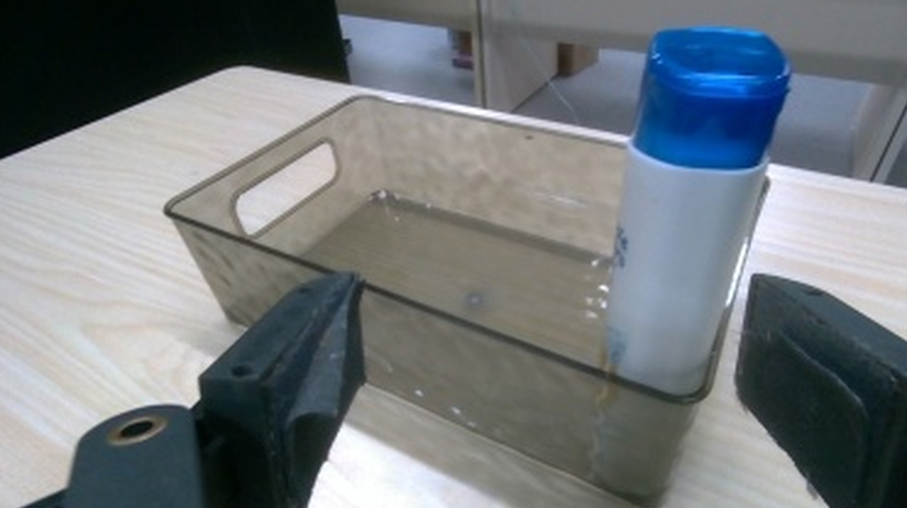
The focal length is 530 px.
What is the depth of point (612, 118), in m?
1.79
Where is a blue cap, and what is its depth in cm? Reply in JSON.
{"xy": [715, 79], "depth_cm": 11.7}
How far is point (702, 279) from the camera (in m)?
0.14
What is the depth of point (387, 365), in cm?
24.2
